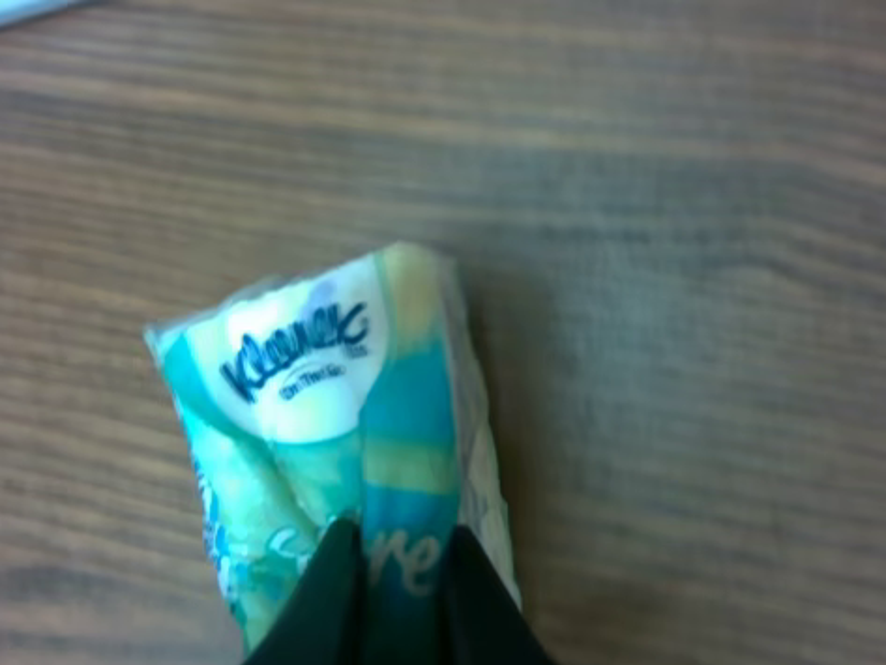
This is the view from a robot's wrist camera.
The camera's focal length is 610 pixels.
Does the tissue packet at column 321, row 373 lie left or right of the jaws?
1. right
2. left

2

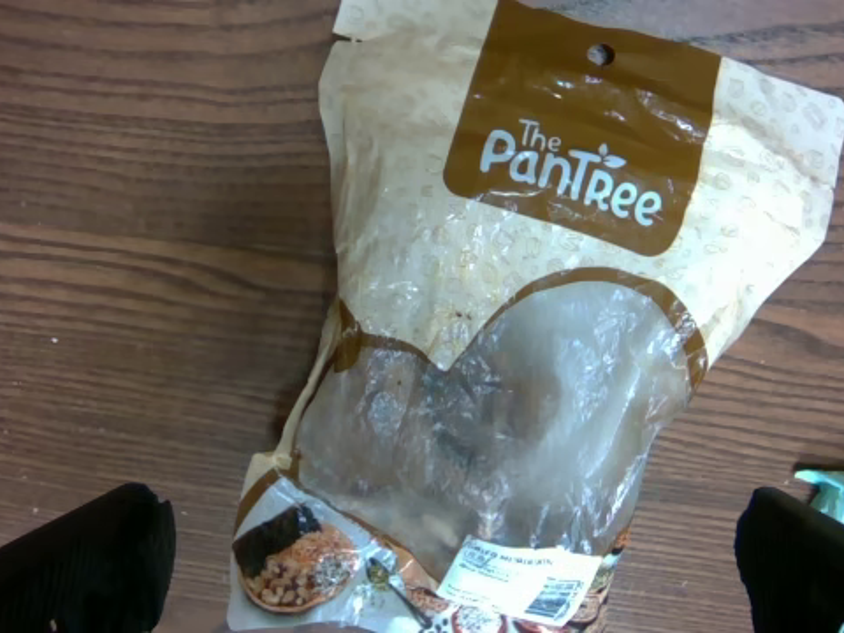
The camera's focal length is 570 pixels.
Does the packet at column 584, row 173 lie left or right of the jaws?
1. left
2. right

2

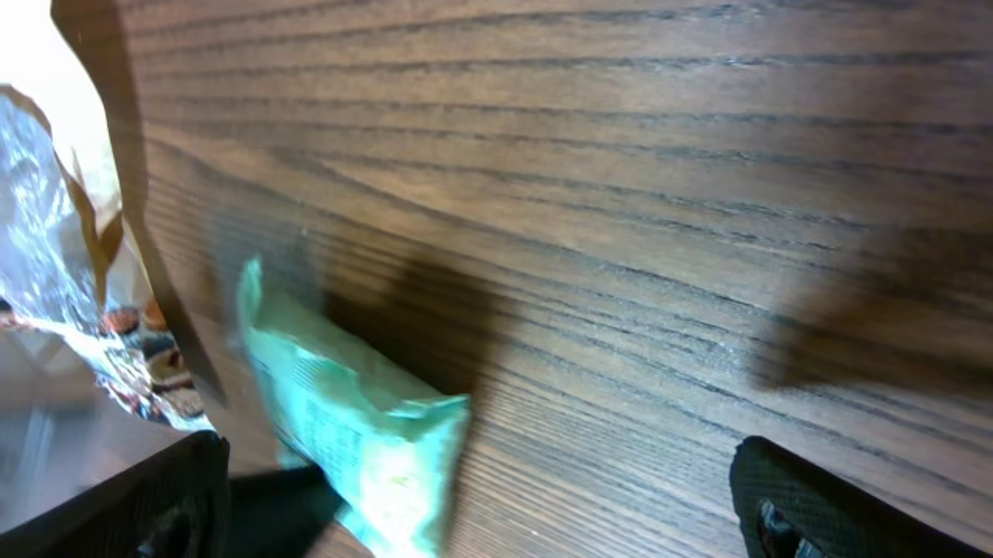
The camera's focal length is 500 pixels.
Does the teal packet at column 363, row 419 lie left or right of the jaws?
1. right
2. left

2

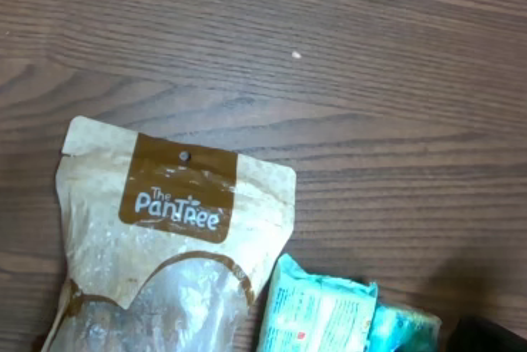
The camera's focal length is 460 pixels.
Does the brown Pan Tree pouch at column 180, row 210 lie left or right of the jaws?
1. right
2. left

2

